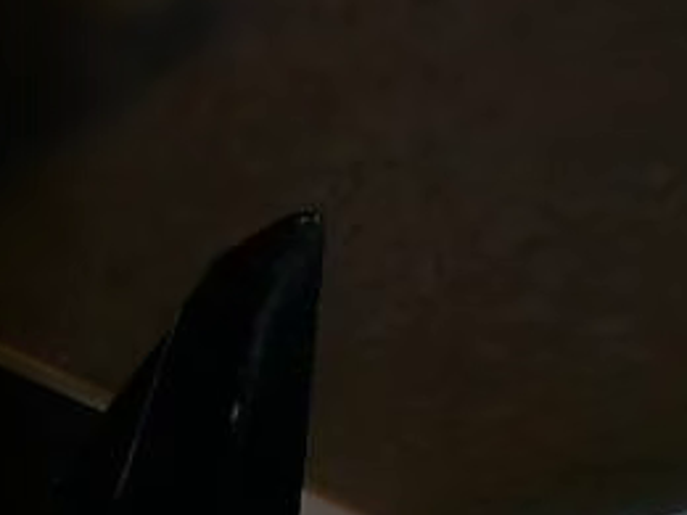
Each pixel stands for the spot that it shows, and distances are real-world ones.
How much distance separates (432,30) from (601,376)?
27.3 cm

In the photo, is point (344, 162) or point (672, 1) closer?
point (672, 1)

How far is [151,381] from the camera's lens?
88 millimetres

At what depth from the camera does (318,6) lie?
41.0cm

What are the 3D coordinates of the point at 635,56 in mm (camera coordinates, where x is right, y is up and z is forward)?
(107, 74, 382)

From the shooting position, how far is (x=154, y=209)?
0.584 m

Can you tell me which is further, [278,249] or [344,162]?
[344,162]

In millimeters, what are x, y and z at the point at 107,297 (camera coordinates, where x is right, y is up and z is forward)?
(-146, -22, 703)

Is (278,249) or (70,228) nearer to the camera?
(278,249)

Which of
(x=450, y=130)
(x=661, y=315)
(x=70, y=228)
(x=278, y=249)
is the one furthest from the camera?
(x=70, y=228)

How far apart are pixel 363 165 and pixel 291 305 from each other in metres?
0.394

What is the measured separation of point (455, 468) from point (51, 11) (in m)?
0.458

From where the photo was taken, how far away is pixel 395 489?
0.855 m

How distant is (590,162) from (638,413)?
0.237 m

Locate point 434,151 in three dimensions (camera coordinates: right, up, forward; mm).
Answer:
(40, 46, 467)

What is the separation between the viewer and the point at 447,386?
669 millimetres

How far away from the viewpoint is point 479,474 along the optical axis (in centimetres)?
78.3

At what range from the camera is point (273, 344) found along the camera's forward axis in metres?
0.094

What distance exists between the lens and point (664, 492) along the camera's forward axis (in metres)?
0.713

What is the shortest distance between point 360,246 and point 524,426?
0.205m

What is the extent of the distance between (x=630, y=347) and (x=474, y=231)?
120 mm

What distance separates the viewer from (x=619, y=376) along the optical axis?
593mm

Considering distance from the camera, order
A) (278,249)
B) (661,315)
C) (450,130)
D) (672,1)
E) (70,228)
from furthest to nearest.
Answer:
(70,228)
(661,315)
(450,130)
(672,1)
(278,249)
